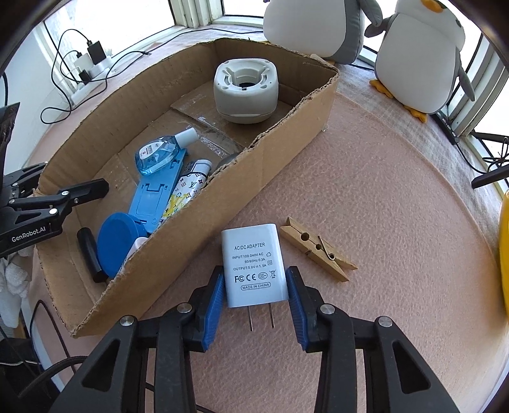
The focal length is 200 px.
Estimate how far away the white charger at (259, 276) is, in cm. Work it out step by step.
Actual size ≈ 3.5 cm
Endpoints: (225, 282), (284, 273)
Size in the image = √((284 - 225)² + (282 - 273)²) = 60 px
Distance from the camera = focal length · actual size / size in the image = 200 · 3.5 / 60 = 11.7 cm
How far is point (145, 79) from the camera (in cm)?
14.1
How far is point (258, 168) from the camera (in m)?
0.109
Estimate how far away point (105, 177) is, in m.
0.159
